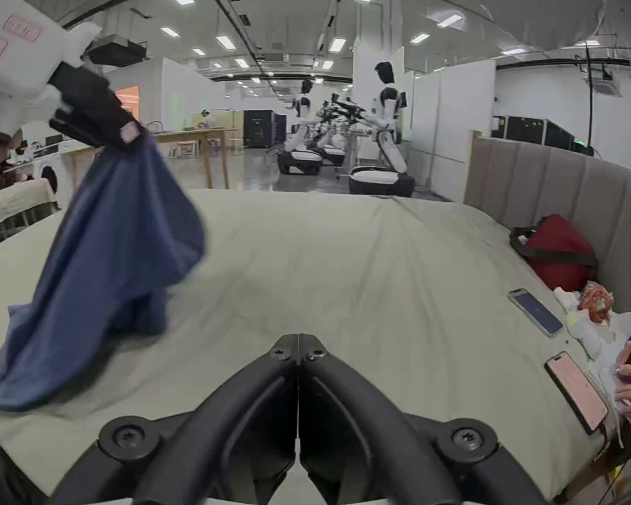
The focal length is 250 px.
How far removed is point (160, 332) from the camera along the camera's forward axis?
381 mm

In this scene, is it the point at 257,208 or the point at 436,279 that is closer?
the point at 436,279

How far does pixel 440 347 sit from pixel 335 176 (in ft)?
12.953

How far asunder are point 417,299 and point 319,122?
3709 mm

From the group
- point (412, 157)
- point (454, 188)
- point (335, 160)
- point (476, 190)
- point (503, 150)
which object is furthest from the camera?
point (335, 160)

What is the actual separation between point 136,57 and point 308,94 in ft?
18.928

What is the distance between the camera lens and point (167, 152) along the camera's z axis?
5838mm

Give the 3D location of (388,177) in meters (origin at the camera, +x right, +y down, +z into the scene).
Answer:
(0.789, -0.788, 2.469)

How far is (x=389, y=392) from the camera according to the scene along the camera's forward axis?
1.082ft

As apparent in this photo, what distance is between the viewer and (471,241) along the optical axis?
84.1cm

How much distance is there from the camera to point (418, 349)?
40.6 cm

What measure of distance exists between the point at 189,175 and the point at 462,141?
4.647 meters

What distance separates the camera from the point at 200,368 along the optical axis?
0.335m

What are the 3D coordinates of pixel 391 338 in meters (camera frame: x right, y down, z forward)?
(0.142, 0.162, 0.431)

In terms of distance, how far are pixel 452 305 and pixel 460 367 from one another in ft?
0.603

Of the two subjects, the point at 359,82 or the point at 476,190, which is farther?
the point at 359,82

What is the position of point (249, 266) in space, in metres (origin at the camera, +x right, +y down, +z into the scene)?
(-0.170, 0.037, 0.622)

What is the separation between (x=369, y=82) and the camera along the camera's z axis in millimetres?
4752

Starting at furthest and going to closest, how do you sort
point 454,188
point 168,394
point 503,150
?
point 454,188, point 503,150, point 168,394

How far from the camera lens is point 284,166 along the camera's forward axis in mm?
3686

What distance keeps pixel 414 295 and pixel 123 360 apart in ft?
2.010

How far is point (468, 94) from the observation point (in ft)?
6.976

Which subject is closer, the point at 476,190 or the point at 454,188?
the point at 476,190
